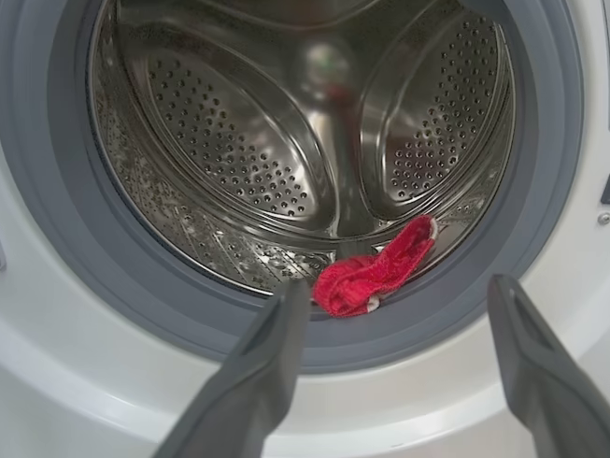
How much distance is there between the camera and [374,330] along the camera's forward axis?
33.4 centimetres

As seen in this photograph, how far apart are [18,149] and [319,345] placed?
0.215 m

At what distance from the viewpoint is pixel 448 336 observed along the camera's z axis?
31.6 cm

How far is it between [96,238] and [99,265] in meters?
0.018

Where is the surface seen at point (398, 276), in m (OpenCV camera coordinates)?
(0.073, 0.037, 0.350)

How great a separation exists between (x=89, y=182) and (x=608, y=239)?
1.073 feet

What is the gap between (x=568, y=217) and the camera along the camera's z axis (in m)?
0.262

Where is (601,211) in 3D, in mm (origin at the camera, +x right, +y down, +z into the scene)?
(182, -11, 254)

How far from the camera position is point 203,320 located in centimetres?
33.9

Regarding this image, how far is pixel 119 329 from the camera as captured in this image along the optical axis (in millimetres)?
338

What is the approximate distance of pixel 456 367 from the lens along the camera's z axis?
0.324m

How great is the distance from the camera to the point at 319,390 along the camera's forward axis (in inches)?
13.97

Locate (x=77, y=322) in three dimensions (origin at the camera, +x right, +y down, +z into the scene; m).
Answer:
(-0.152, 0.064, 0.340)

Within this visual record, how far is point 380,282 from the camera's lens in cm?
35.3

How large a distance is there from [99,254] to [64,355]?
93 mm

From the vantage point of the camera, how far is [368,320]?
341 millimetres
